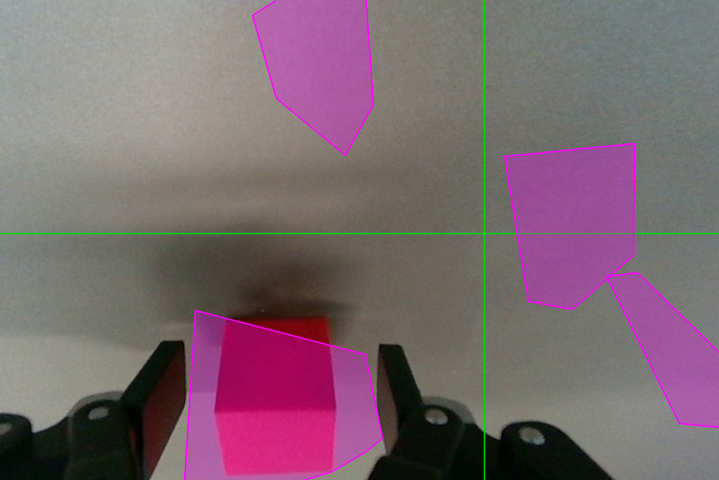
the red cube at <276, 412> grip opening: 3.5 cm
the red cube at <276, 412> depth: 14.2 cm
